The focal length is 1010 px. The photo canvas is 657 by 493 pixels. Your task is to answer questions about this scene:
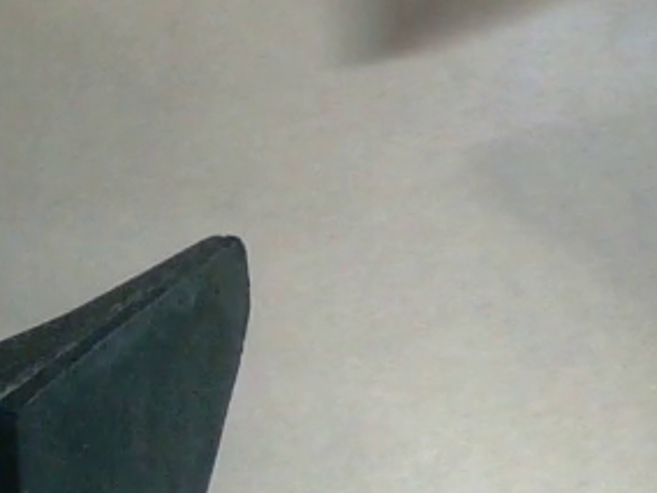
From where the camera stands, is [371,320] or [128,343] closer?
[128,343]

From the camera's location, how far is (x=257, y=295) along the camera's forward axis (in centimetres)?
23.1

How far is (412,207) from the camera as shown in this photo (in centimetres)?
18.8

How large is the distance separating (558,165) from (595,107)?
0.048 ft

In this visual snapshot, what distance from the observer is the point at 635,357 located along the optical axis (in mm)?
185

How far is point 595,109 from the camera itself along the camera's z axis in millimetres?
152

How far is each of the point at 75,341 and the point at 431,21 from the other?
7.7 centimetres

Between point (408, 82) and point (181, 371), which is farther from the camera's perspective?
point (408, 82)

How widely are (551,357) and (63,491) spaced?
0.387 ft

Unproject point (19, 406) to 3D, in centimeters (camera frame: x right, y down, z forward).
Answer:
(-2.5, 1.3, 9.3)

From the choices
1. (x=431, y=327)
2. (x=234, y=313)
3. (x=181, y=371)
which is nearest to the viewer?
(x=181, y=371)

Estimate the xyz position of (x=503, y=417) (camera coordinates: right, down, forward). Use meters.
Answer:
(0.038, 0.037, 0.218)

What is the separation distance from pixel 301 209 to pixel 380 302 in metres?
0.026

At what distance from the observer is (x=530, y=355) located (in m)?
0.200

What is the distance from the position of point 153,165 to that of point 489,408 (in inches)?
3.43

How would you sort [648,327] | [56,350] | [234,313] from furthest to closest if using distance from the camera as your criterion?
[648,327]
[234,313]
[56,350]

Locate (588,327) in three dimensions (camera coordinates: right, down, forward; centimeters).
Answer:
(4.9, 1.5, 18.6)

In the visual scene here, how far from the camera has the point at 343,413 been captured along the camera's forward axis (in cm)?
24.7

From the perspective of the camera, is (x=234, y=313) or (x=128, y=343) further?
(x=234, y=313)

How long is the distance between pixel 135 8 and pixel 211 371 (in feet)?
0.256

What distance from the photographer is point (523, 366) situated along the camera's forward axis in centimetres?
20.3

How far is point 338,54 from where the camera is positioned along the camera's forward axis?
6.73 inches

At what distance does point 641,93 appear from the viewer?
146mm
